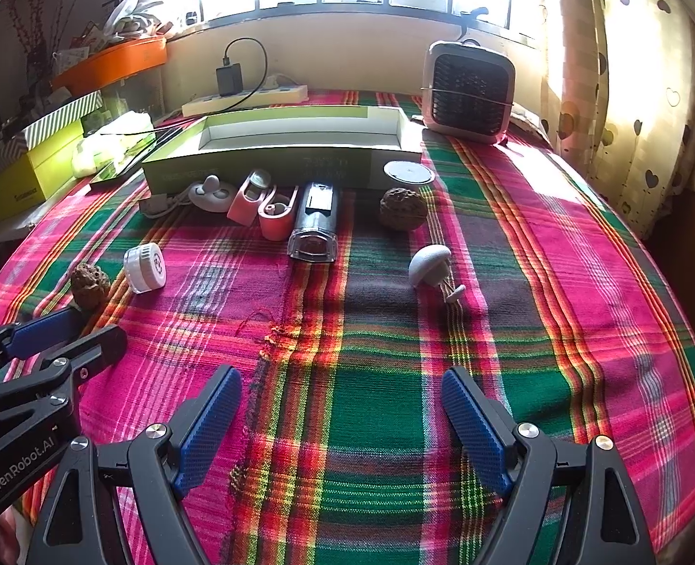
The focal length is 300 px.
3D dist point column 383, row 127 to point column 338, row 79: 35.6 cm
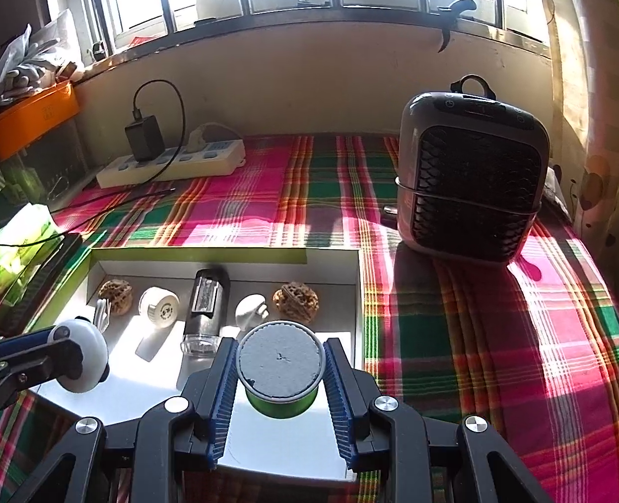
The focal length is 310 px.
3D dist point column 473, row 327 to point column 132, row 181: 48.1 cm
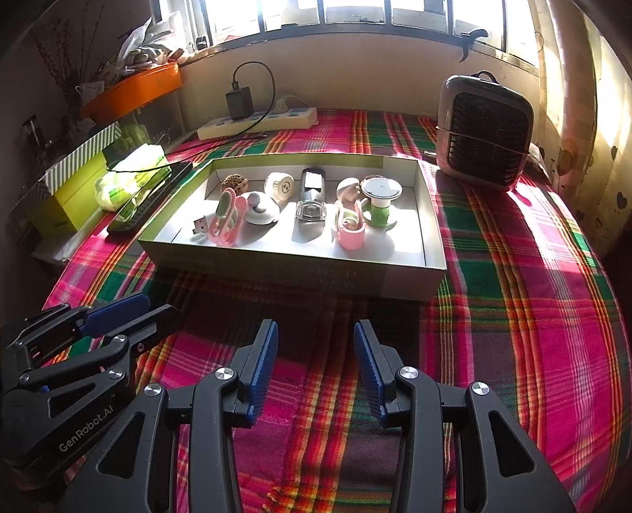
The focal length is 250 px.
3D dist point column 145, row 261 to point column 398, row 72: 56.8 cm
